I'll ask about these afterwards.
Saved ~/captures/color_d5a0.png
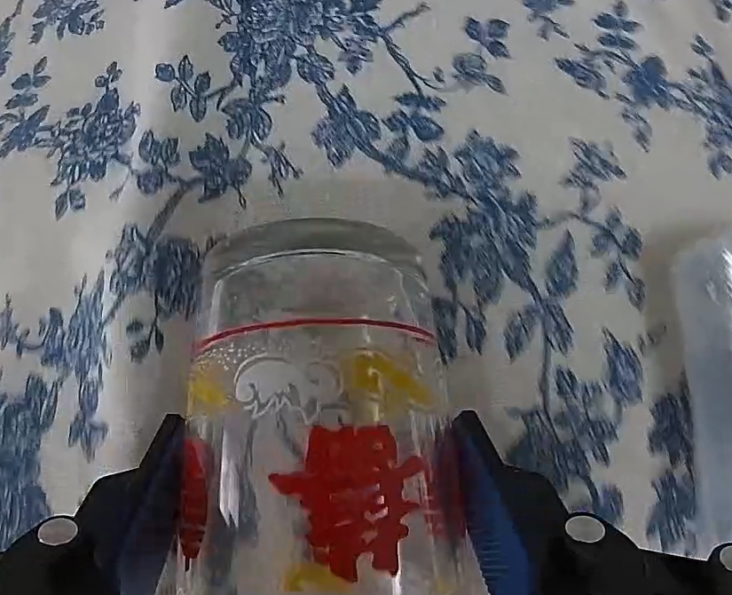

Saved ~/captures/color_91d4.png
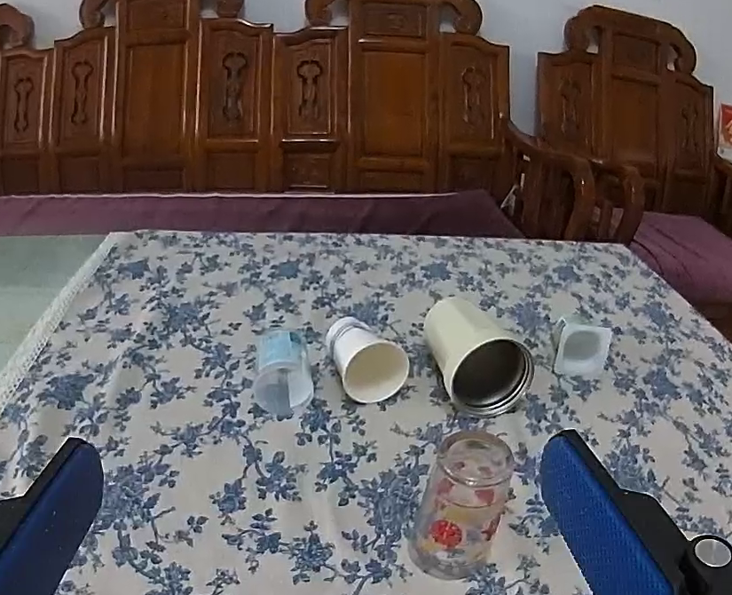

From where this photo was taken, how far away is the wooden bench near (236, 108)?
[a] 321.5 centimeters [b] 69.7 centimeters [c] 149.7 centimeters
[c] 149.7 centimeters
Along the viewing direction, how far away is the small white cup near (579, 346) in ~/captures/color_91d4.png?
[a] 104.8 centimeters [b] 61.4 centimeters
[b] 61.4 centimeters
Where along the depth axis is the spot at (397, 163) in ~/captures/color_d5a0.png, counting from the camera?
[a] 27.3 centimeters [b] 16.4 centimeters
[b] 16.4 centimeters
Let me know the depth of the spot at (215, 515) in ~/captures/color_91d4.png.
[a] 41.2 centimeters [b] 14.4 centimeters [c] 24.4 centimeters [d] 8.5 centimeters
[a] 41.2 centimeters
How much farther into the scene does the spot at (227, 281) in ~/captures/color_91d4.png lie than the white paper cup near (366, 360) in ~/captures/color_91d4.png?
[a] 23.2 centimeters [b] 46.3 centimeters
[a] 23.2 centimeters
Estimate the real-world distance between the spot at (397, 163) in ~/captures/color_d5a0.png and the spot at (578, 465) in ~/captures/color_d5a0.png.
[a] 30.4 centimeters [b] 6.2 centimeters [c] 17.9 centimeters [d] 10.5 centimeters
[d] 10.5 centimeters
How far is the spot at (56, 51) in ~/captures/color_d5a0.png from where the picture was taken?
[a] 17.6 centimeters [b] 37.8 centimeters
[a] 17.6 centimeters
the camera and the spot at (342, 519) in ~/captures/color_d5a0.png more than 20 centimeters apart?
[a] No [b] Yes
[a] No
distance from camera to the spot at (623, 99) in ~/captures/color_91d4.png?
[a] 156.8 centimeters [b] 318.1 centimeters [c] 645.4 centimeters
[a] 156.8 centimeters
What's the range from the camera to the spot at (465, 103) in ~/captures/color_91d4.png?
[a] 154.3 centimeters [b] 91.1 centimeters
[a] 154.3 centimeters
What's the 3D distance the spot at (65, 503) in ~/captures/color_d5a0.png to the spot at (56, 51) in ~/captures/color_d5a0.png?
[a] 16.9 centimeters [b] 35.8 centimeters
[a] 16.9 centimeters
